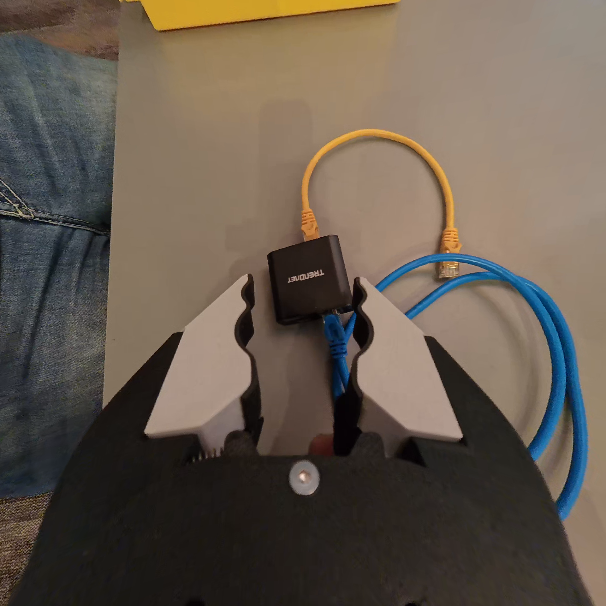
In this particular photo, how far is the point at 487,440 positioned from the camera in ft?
0.197

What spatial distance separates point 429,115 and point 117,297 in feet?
1.026

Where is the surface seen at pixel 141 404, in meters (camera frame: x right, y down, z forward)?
(-0.043, 0.027, 0.067)

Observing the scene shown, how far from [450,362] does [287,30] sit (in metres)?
0.371

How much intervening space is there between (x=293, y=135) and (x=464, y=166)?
0.153 meters

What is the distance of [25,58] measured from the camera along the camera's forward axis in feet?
0.850

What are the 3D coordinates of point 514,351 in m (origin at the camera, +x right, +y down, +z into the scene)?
(0.147, 0.034, 0.176)

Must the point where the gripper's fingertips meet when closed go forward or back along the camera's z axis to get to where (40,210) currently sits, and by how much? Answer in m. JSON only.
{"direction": "forward", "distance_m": 0.086}

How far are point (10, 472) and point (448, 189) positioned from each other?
431 millimetres

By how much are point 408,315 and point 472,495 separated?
0.137 meters

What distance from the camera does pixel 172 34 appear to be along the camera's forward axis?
275 mm

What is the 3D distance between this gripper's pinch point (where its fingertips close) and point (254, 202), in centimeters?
10.3

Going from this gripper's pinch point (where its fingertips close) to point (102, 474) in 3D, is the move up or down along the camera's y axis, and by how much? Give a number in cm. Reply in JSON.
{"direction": "down", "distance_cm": 5.1}

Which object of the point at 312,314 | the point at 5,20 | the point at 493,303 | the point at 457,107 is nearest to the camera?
the point at 312,314

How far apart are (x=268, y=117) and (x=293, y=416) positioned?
0.859 feet

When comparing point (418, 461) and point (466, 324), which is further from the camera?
point (466, 324)

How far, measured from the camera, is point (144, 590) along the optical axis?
0.122 ft

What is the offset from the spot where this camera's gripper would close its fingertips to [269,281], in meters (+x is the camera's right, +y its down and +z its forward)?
(-0.025, -0.001, 0.036)

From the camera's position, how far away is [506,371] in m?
0.173

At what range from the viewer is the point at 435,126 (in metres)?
0.232

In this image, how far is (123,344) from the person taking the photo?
7.27 inches

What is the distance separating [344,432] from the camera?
0.164m

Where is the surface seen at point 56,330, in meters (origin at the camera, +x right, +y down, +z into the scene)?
(-0.216, 0.024, 0.222)

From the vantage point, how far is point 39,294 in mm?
222

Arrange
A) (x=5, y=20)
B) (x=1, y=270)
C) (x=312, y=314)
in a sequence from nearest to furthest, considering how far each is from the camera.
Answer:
(x=312, y=314) < (x=1, y=270) < (x=5, y=20)

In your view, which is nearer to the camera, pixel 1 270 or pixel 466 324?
pixel 466 324

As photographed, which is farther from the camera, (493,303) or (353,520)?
(493,303)
